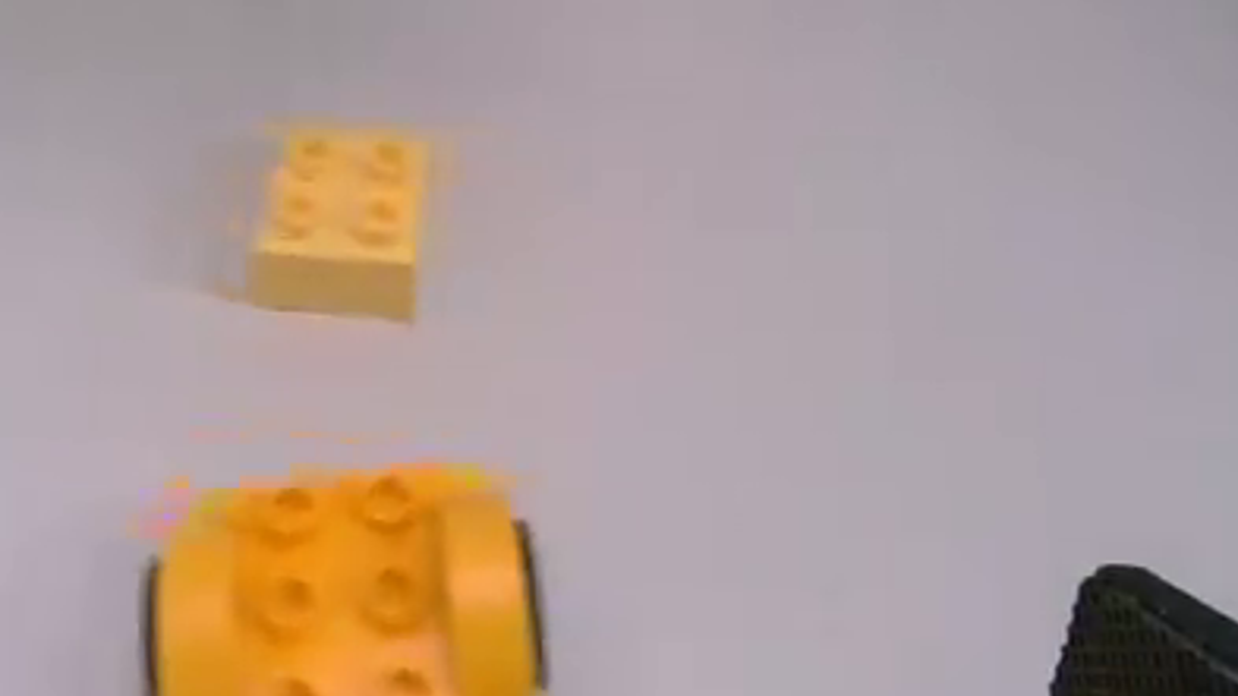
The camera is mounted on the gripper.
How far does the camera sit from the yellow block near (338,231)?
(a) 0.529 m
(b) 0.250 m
b
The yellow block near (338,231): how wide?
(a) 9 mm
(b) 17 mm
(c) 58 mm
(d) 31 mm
d
